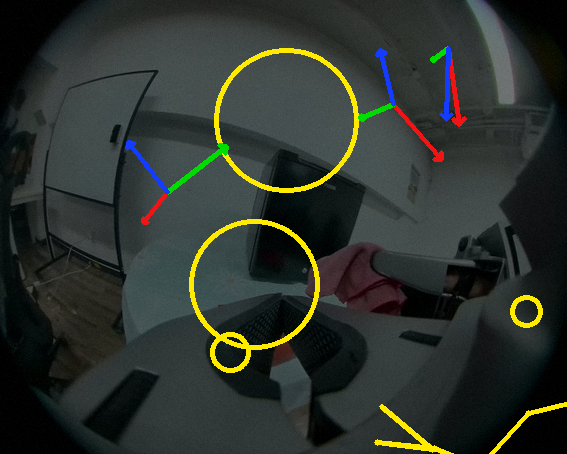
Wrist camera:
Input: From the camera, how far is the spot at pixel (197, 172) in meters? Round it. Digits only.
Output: 0.83
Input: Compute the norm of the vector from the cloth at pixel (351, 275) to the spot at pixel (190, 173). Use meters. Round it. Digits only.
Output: 1.10
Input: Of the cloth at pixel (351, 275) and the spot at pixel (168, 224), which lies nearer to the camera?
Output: cloth at pixel (351, 275)
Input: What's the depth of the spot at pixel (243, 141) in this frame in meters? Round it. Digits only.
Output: 0.87
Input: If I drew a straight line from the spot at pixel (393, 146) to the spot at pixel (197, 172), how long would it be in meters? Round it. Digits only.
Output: 2.07
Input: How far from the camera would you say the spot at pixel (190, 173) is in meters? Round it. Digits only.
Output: 0.82
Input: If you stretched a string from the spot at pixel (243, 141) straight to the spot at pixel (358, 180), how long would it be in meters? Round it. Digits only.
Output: 1.05
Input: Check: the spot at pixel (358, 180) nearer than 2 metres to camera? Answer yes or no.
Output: Yes
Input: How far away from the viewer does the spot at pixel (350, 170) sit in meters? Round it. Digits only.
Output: 1.06
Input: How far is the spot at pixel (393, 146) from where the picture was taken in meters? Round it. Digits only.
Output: 1.20
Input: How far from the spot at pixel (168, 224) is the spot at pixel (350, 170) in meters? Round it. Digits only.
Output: 1.57
